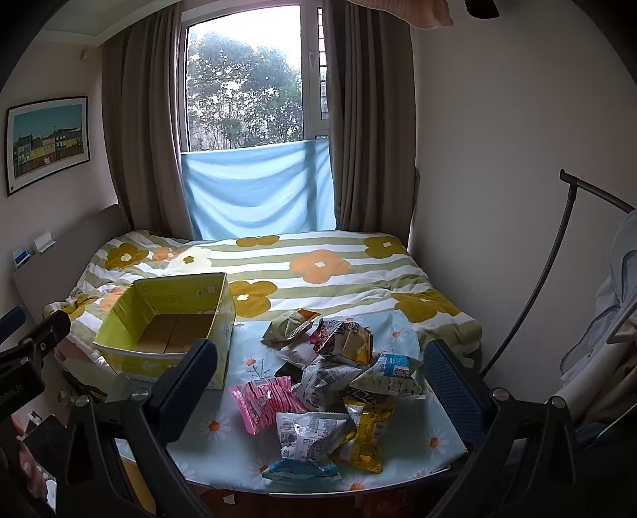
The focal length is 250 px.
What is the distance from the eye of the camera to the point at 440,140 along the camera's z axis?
1.022m

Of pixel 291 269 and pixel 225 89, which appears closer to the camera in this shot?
pixel 291 269

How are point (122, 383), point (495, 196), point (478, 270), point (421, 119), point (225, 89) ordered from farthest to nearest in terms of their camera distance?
point (225, 89) → point (421, 119) → point (478, 270) → point (495, 196) → point (122, 383)

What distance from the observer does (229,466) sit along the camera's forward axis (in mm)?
269

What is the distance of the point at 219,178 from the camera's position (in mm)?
1464

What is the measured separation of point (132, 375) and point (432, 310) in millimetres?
862

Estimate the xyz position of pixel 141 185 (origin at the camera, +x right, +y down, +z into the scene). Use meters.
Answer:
(-1.302, -0.641, 1.352)

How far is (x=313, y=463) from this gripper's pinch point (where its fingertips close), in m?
0.235

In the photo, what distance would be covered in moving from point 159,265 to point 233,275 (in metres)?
0.492

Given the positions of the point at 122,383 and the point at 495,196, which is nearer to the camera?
the point at 122,383

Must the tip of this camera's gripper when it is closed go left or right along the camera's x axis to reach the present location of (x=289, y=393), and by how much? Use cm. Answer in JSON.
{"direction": "left", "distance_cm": 5.0}

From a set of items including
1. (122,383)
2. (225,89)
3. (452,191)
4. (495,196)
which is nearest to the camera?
(122,383)

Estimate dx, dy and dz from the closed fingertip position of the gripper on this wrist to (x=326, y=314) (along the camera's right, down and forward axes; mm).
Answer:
(25, 108, 708)

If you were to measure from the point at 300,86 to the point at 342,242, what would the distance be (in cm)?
120.2

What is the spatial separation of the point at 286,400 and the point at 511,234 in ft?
2.763

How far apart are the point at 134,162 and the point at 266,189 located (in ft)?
3.520

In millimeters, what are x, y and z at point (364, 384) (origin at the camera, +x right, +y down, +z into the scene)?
(65, 162, 325)

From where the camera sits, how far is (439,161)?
107.9 cm

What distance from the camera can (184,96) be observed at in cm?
125.6

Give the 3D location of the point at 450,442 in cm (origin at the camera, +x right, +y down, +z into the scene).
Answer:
(19.0, 24.5, 25.3)

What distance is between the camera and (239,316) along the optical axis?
857mm

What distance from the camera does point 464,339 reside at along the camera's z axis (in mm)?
630

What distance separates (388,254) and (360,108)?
0.906m

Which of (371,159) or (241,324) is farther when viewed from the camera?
(371,159)

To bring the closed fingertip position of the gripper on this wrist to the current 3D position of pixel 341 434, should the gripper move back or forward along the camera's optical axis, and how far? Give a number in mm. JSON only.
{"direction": "forward", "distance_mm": 167}

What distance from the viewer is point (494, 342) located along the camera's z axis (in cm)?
72.4

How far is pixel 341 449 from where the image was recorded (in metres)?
0.290
